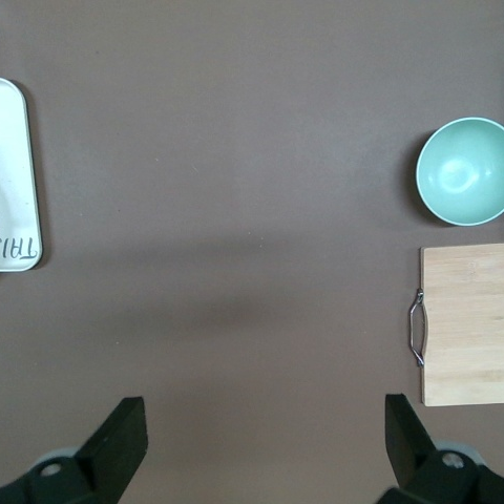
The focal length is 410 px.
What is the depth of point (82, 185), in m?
0.572
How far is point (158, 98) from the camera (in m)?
0.552
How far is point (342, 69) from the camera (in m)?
0.540
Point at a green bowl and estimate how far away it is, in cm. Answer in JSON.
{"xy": [469, 163], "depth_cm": 54.0}
